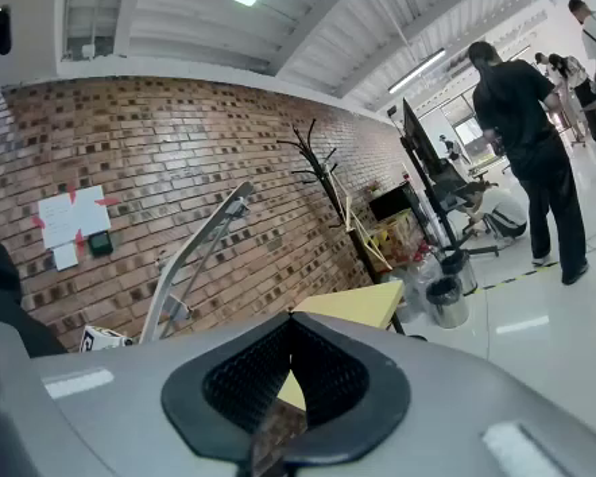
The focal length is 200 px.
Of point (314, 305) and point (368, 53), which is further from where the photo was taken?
point (368, 53)

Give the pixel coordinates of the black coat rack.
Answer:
(321,165)

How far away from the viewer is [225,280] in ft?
3.09

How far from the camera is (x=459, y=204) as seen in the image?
1728 mm

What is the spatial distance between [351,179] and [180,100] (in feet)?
5.50

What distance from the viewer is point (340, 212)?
1242mm

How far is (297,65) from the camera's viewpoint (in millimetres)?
1934

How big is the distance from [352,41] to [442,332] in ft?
10.36

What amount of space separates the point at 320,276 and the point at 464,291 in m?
1.21

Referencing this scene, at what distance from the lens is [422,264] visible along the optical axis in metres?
1.47

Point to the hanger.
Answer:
(194, 245)

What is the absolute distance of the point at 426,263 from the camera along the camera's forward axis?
1.46m

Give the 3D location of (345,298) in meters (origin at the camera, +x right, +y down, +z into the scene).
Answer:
(0.216, 0.274, 0.908)

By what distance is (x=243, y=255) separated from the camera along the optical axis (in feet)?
3.40

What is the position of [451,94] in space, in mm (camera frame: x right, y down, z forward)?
(4197, -3753, 3956)

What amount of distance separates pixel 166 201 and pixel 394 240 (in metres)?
1.46

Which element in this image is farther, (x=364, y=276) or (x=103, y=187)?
(x=364, y=276)

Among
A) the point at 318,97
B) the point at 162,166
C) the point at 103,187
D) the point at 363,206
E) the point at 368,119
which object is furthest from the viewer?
the point at 368,119

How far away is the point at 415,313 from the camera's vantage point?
153.8cm
